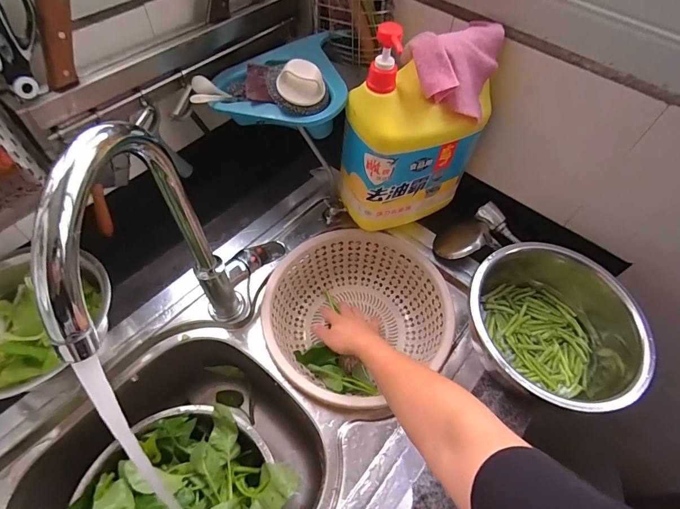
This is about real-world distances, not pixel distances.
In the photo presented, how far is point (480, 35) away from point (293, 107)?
0.260 m

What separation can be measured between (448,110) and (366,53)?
0.187m

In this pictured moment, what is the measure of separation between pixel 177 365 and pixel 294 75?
1.701ft

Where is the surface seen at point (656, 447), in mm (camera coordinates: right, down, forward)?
(692, 424, 825)

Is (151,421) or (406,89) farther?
(151,421)

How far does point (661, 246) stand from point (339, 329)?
2.002 feet

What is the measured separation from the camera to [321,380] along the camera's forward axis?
2.034ft

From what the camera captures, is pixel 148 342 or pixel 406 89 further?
pixel 148 342

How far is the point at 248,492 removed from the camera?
0.543 metres

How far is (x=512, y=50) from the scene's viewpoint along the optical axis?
1.725 ft

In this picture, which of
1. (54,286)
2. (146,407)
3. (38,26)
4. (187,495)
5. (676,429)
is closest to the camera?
(54,286)

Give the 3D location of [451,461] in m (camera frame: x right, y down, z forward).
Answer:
(0.096, 0.179, 0.325)

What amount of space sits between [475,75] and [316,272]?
1.350 ft

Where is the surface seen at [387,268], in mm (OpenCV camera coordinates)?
(91, 27, 718)

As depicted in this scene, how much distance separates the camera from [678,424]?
2.571ft

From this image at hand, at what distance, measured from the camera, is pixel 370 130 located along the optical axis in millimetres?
507

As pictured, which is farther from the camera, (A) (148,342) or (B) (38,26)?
(A) (148,342)

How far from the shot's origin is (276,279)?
616mm

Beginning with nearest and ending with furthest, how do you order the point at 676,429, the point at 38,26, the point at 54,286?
the point at 54,286
the point at 38,26
the point at 676,429

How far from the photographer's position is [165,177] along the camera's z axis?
1.161ft

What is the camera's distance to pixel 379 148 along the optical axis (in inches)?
20.20

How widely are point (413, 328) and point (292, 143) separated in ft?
1.390

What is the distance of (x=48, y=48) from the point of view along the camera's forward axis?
42.2 centimetres
